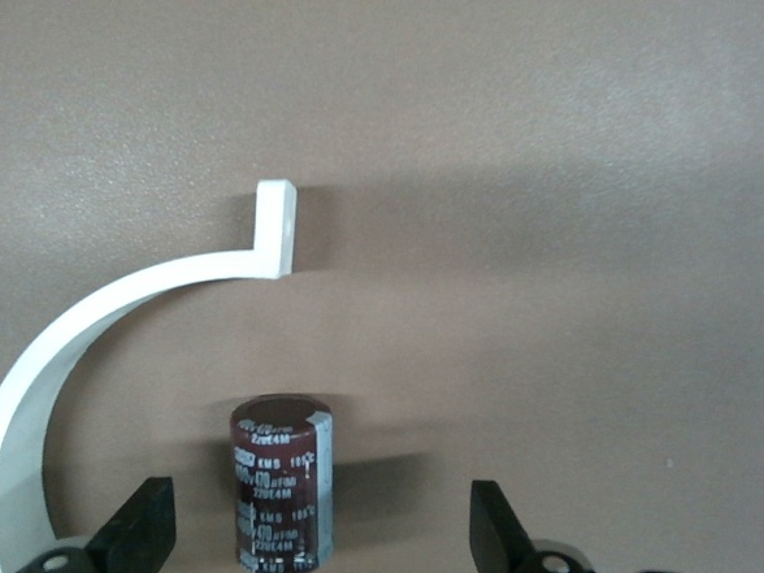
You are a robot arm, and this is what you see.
You point straight at the dark maroon capacitor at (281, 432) after moving 0.9 cm to the left and 3.3 cm up.
Measured from the camera, the dark maroon capacitor is 13.6 cm away.
